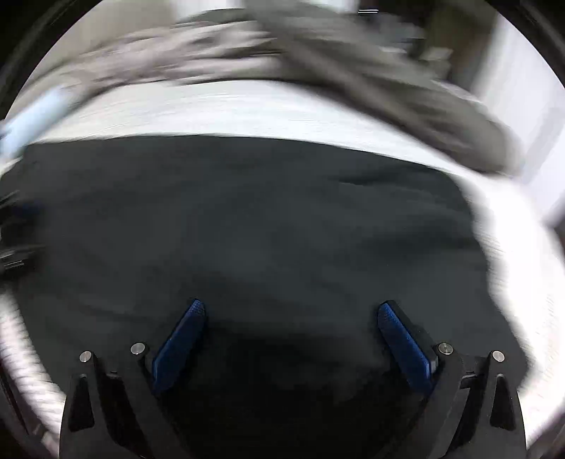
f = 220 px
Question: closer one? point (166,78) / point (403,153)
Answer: point (403,153)

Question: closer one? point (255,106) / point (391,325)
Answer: point (391,325)

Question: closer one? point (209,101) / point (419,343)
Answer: point (419,343)

